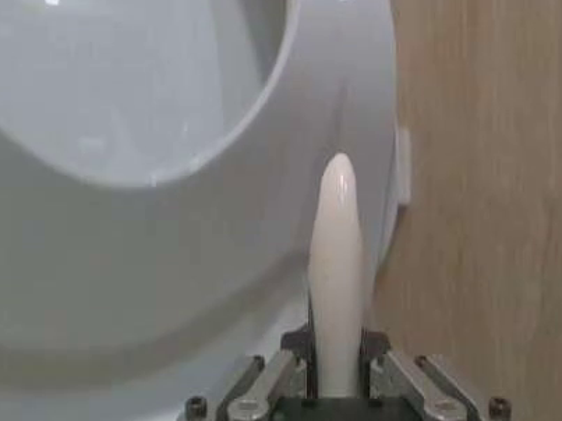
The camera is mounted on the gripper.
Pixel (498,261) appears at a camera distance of 0.539 metres.
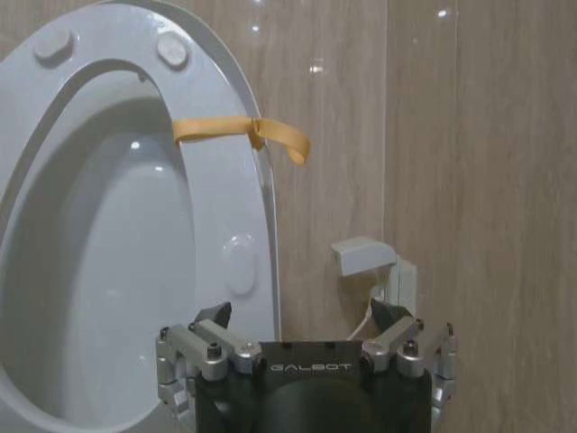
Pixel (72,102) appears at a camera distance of 0.327 metres.
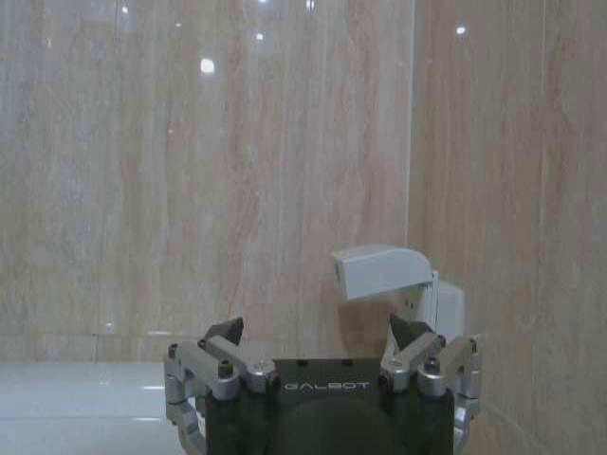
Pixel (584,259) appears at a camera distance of 0.221 metres.
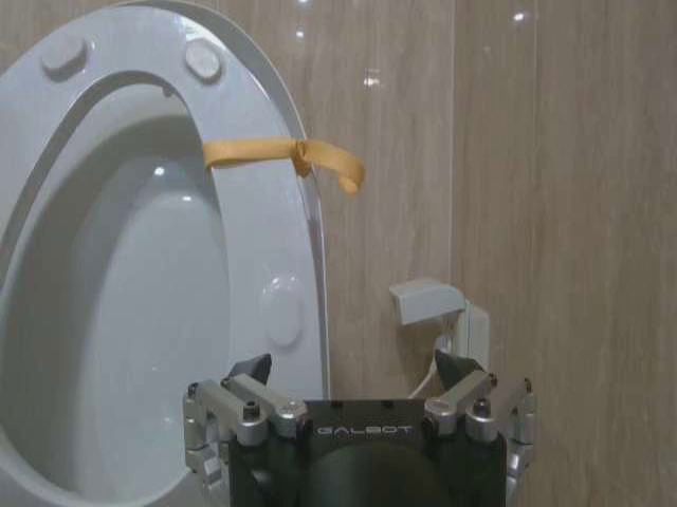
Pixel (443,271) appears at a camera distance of 0.568 metres.
